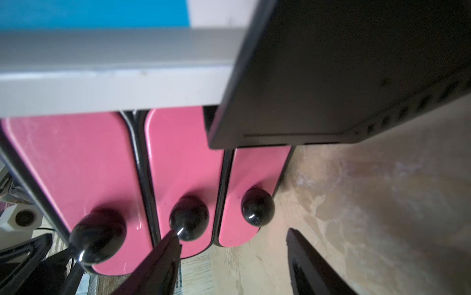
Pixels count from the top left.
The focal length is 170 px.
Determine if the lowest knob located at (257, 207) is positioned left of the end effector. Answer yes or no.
no
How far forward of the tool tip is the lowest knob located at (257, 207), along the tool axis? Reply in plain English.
Along the gripper's pointing direction, the lowest knob located at (257, 207) lies ahead of the fingertips by 1.7 in.
